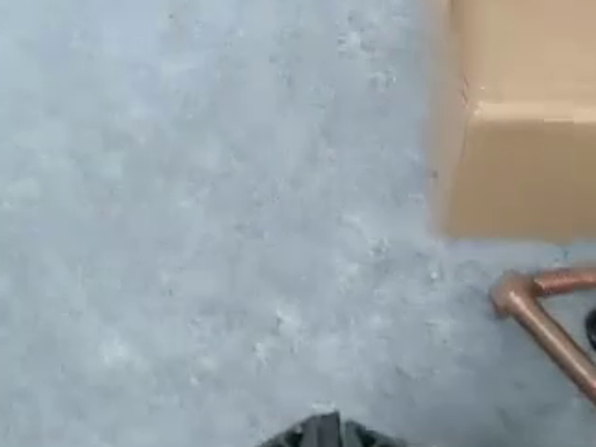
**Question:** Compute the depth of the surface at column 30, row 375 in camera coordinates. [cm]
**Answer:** 28.2 cm

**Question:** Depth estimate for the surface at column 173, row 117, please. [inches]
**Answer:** 13.9 in

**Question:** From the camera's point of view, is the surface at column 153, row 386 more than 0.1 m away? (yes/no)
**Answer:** yes

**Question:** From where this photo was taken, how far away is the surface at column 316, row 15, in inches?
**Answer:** 15.5 in

